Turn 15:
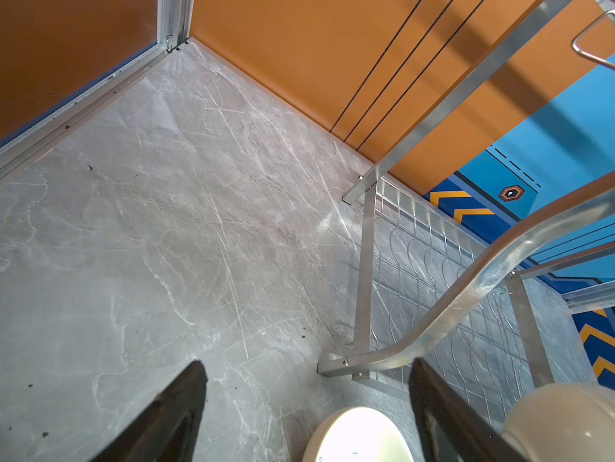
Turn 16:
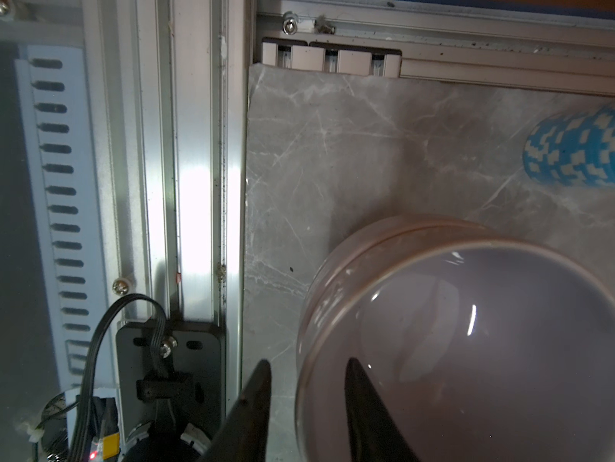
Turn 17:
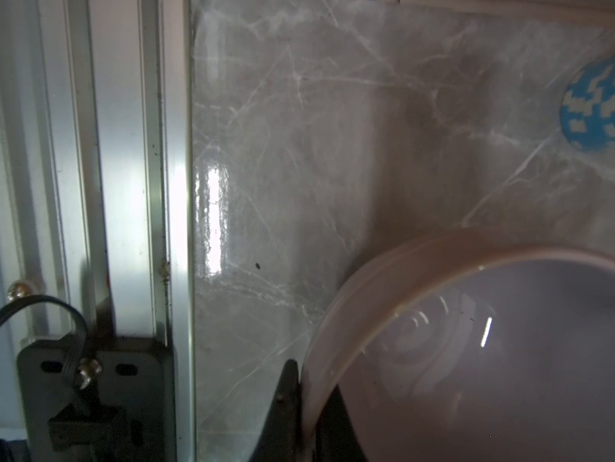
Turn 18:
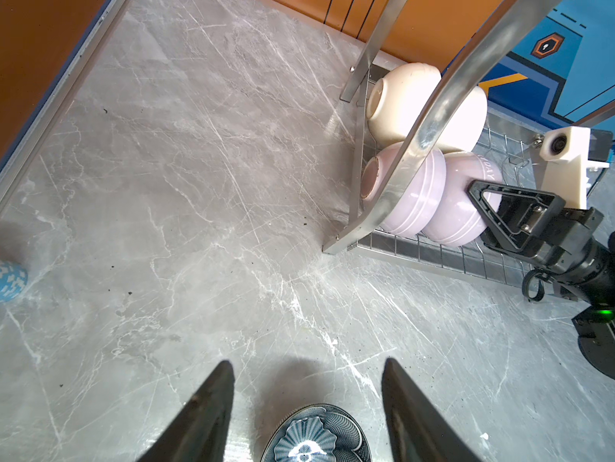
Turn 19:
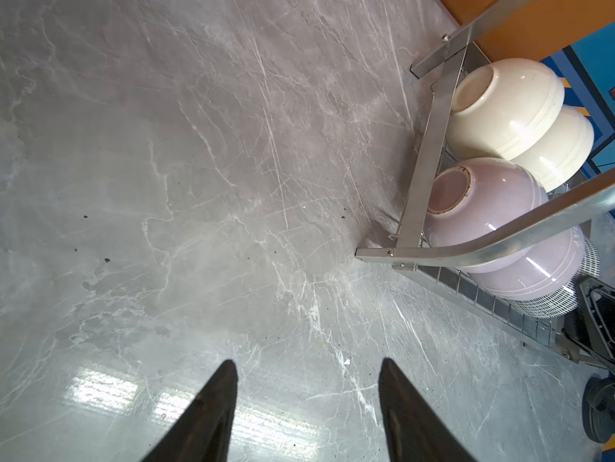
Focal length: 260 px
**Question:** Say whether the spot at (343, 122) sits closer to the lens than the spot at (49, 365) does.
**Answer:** No.

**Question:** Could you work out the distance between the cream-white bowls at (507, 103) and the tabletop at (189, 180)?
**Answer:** 31cm.

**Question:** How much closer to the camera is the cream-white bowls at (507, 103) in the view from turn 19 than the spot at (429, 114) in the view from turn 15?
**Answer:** 6cm.

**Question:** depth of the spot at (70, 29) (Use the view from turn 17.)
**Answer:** 11cm.

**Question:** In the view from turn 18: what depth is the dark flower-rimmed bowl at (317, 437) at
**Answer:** 29cm.

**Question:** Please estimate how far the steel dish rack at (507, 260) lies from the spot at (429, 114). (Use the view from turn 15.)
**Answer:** 21cm.

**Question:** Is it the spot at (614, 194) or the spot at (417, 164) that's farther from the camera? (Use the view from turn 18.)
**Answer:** The spot at (614, 194).

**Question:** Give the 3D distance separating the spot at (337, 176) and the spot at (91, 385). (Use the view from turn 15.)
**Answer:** 41cm.

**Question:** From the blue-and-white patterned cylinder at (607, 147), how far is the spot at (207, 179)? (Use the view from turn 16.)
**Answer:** 20cm.

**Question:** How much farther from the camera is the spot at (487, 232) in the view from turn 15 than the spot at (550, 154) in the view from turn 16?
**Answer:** 53cm.

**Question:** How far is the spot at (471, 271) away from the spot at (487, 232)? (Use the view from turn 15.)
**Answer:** 61cm.

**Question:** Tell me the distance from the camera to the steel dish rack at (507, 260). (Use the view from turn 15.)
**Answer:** 17cm.

